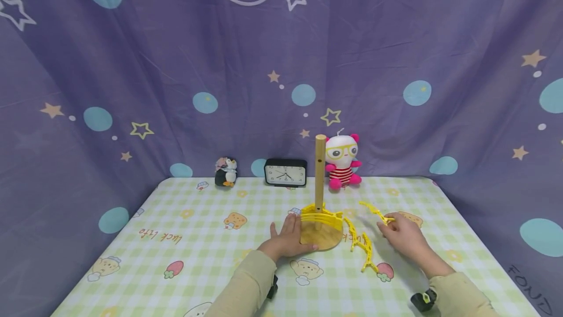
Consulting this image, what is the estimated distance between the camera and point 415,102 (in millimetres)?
584

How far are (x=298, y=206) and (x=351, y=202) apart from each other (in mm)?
170

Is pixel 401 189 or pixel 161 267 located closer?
pixel 161 267

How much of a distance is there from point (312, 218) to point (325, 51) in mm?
484

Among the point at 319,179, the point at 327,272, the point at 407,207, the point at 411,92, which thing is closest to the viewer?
the point at 319,179

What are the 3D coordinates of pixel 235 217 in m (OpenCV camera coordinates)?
(-0.157, 0.200, 0.641)

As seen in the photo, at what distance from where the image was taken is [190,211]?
0.668 m

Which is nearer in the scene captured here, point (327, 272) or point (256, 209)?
point (327, 272)

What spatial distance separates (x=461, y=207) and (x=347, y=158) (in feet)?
1.187

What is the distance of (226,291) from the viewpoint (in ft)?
1.224

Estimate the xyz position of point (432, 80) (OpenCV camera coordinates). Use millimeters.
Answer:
(373, -225, 540)

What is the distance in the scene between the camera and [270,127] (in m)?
0.698

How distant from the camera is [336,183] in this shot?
27.75 inches

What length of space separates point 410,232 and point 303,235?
25.7cm

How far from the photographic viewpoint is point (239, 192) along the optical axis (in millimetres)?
730

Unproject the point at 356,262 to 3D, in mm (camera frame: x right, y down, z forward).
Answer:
(168, 281, 511)

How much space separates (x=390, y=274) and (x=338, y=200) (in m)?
0.254

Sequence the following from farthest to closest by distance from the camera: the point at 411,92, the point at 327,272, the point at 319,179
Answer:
1. the point at 411,92
2. the point at 327,272
3. the point at 319,179

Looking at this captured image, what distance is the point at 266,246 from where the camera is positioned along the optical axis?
18.29 inches

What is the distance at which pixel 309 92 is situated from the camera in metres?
0.624

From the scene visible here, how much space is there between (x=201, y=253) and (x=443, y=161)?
30.56 inches

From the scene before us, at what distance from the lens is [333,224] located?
0.526m
